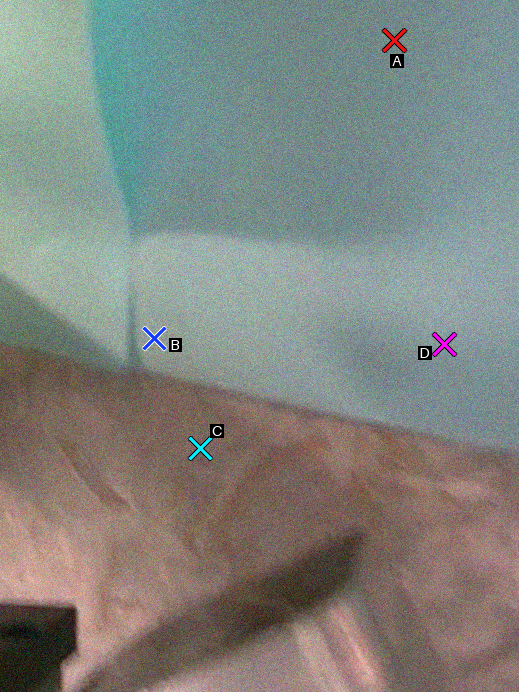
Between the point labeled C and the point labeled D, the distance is 0.052m.
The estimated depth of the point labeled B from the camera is 0.139m.
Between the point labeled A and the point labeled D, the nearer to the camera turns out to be the point labeled A.
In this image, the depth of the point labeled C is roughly 0.160m.
